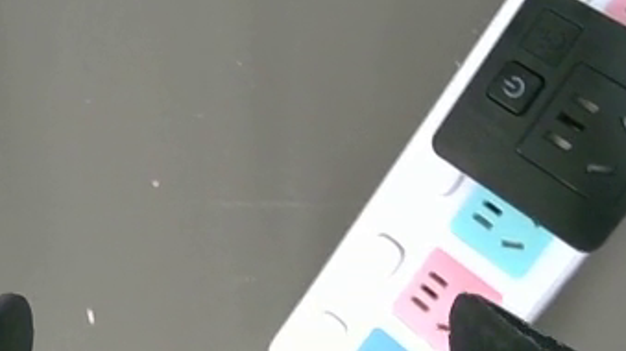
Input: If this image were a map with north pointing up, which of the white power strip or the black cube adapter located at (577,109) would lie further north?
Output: the black cube adapter
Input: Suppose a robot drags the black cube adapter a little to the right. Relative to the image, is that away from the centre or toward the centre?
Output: away from the centre
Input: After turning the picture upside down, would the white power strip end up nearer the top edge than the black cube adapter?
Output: yes
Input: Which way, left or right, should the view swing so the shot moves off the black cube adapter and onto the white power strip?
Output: left
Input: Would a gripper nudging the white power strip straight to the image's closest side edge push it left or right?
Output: right
